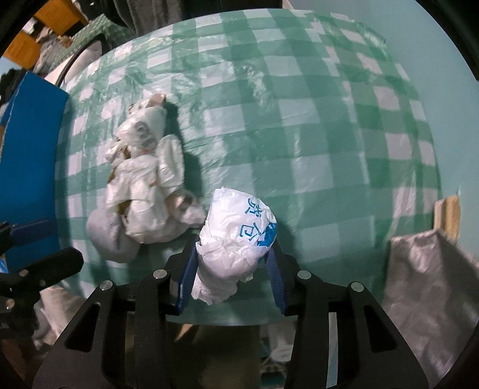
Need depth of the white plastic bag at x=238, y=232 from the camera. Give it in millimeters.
101 mm
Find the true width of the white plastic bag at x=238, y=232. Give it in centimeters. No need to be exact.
4 cm
